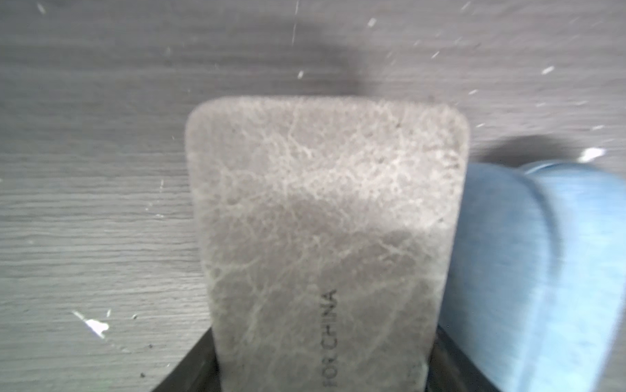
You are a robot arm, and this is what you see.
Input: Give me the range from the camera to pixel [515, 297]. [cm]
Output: 7.1 centimeters
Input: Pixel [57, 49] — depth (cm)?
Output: 9.5 centimeters
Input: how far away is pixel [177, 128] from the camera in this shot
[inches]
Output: 4.1 inches
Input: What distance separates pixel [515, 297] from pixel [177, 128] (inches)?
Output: 5.5 inches
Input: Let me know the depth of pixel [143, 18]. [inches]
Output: 3.7 inches
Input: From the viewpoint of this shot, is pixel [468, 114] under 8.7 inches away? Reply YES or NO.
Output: YES
